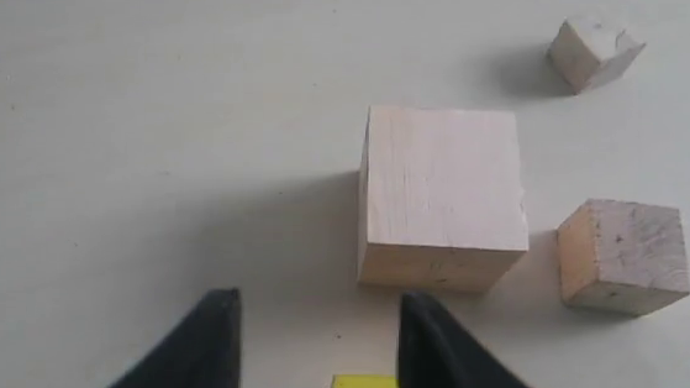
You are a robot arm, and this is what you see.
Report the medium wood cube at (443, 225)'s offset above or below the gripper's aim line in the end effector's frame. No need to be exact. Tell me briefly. Move 6 cm down.
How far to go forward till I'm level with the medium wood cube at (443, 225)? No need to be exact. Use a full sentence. Only counting the approach direction, the medium wood cube at (443, 225) is forward of the fingertip plane by 17 cm.
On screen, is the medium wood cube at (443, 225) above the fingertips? Yes.
